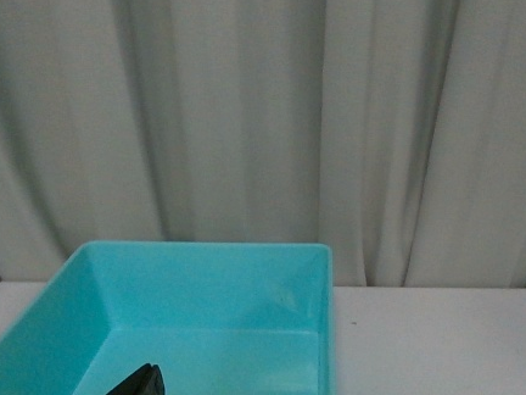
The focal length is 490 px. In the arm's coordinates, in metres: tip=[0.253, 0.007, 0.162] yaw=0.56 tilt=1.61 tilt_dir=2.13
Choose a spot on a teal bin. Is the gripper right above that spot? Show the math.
Teal bin: at (233, 318)
Spot straight below the gripper: below the picture
Gap right in the picture ≈ -0.080 m
Gap up in the picture ≈ 0.336 m
Picture right, in the arm's axes = (cos(yaw), sin(yaw)) = (cos(0.56), sin(0.56)) = (0.847, 0.531)
Picture up, in the arm's axes = (-sin(yaw), cos(yaw)) = (-0.531, 0.847)
Move = gap right * picture right + gap up * picture up = -0.080 * (0.847, 0.531) + 0.336 * (-0.531, 0.847) = (-0.246, 0.242) m
New position = tip + move = (0.253, 0.007) + (-0.246, 0.242) = (0.007, 0.249) m
Length of the move = sqrt((-0.246)^2 + 0.242^2) = 0.345 m
Lined up (within 0.02 m)? 0.345 >= 0.02, so no
